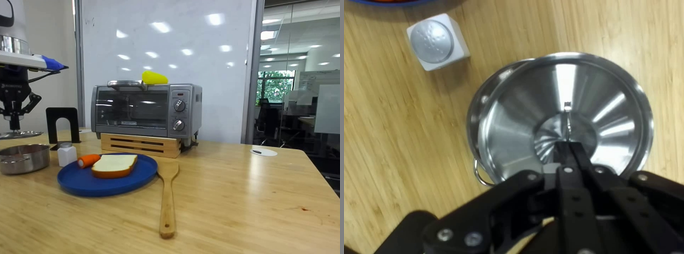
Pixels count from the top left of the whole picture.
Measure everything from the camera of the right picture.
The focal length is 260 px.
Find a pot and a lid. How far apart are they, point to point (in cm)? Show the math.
Pot: at (473, 124), depth ≈ 22.3 cm
Lid: at (517, 140), depth ≈ 18.1 cm
Gap across the image ≈ 4.1 cm
Depth gap = 22.3 - 18.1 = 4.2 cm
Straight-line distance = √(gap across the image² + depth gap²) = √(4.1² + 4.2²) = 5.9 cm
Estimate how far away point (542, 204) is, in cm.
12.3
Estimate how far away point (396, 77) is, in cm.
26.4
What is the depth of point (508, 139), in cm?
18.1
